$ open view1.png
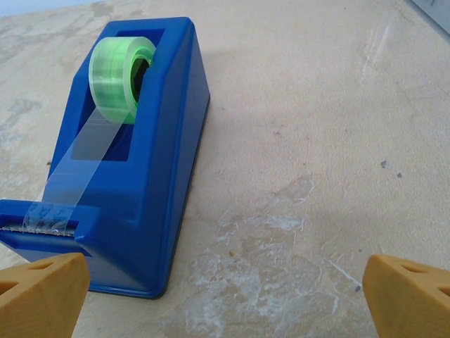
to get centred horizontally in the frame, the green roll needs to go right.
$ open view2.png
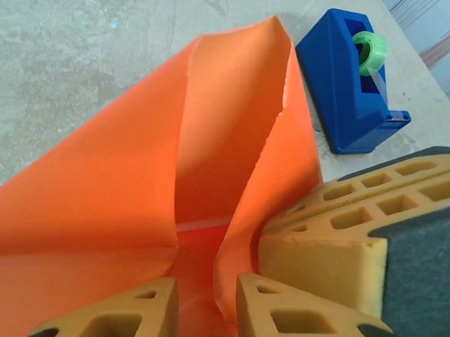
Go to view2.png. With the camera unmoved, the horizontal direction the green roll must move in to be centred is left.
